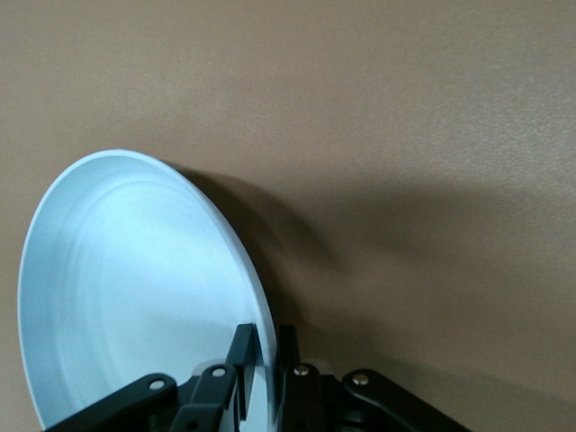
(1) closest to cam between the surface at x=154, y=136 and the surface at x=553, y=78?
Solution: That would be the surface at x=553, y=78.
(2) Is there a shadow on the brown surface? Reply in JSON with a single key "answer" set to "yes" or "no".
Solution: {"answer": "yes"}
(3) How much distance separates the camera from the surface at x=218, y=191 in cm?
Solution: Close to 18.2 centimeters.
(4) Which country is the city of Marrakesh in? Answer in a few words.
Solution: Morocco
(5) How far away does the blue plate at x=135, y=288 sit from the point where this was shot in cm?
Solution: About 19.7 centimeters from the camera.
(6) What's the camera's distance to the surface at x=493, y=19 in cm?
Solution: About 12.5 centimeters from the camera.
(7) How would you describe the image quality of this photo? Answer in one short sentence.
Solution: The photo is somewhat dim and slightly soft, with visible grain.
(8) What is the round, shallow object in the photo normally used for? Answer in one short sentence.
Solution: It is normally used for serving or holding food.
